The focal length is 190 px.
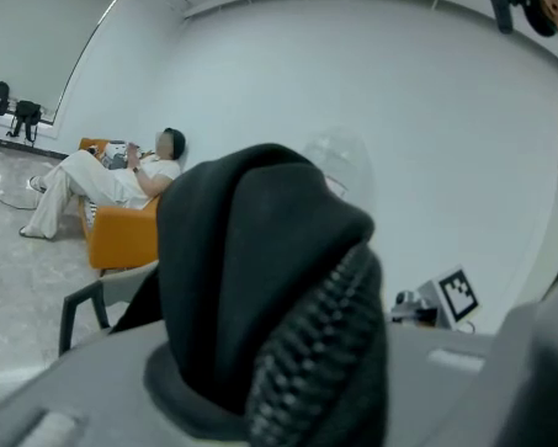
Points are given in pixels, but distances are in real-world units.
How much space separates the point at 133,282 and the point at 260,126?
1.099 meters

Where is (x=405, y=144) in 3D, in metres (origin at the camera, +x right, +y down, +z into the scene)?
(0.627, -0.368, 0.791)

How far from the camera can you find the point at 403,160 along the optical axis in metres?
0.798

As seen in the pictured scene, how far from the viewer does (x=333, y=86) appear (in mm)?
927

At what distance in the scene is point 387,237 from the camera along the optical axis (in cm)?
82.0

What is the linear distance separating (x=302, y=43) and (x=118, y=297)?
174.3cm

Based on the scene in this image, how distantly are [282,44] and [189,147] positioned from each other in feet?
3.666

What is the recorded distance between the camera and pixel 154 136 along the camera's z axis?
1603 millimetres

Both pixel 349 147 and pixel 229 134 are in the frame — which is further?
pixel 229 134

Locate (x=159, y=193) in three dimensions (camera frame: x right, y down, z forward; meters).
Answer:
(-0.874, -0.213, 1.181)

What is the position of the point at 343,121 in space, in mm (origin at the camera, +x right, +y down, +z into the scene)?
(358, -541, 910)

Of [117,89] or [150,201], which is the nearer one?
[150,201]

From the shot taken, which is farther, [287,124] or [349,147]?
[287,124]

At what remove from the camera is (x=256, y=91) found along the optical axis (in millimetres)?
1128

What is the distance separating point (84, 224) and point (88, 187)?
0.266m

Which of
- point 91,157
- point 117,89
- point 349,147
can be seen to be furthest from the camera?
point 117,89

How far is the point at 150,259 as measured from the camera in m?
1.013

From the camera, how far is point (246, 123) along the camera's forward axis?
114.8cm

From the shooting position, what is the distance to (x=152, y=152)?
1473 mm

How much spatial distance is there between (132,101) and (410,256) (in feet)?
10.583

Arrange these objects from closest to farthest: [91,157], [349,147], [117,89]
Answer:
[349,147] → [91,157] → [117,89]

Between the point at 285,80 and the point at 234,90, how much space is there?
0.425m

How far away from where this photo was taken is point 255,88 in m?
1.134
